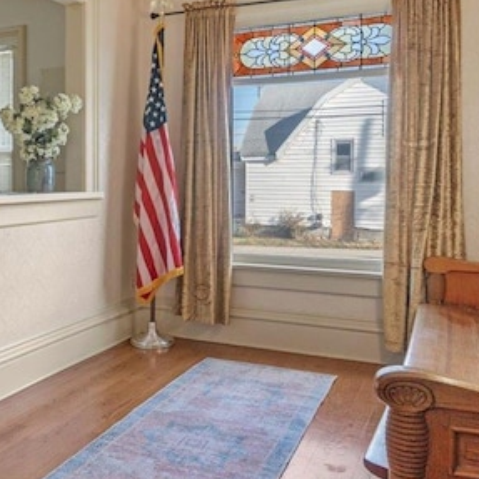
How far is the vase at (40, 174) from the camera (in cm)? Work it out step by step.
Edges: (40, 159), (40, 192)
Actual size ≈ 19.6 cm
Size in pixels = 192 - 159 = 33 px
Focal length ≈ 580 px
Depth = focal length · actual size / size in pixels = 580 · 19.6 / 33 = 344.5 cm
